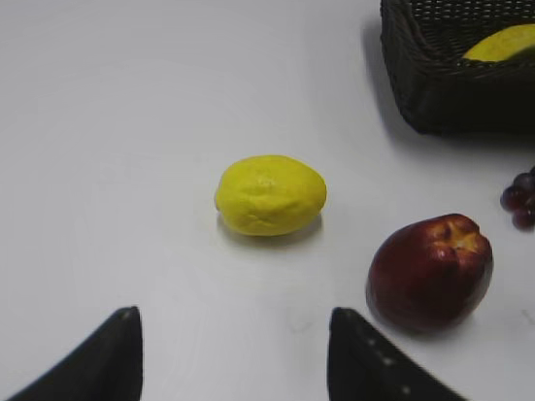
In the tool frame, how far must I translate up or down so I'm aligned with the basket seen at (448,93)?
up by 1.2 in
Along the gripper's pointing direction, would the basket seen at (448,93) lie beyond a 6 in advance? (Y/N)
Y
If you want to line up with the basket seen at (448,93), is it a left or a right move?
right
